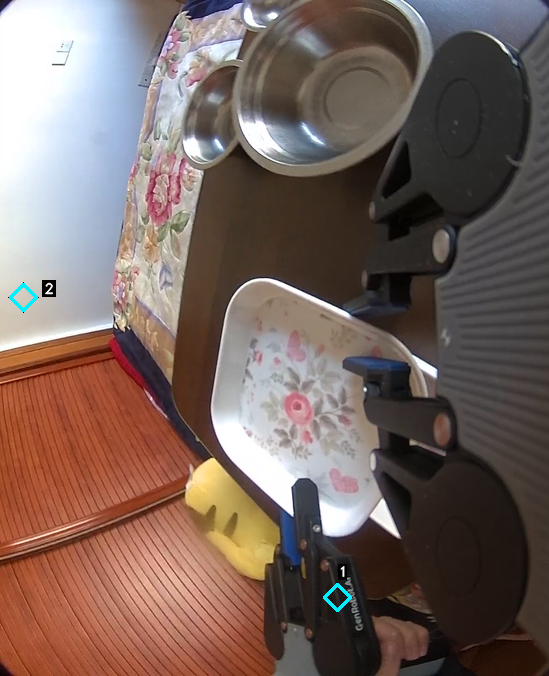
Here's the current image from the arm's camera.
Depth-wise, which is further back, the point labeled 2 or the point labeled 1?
point labeled 2

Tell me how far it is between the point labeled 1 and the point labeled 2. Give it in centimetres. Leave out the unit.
224.2

